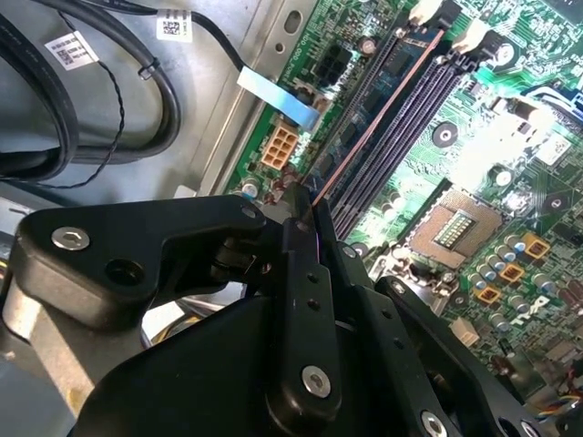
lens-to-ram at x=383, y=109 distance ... 15 centimeters
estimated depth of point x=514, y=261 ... 20 centimeters
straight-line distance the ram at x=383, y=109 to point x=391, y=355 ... 11 centimeters
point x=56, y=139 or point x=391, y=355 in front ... point x=391, y=355
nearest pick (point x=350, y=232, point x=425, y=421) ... point x=425, y=421
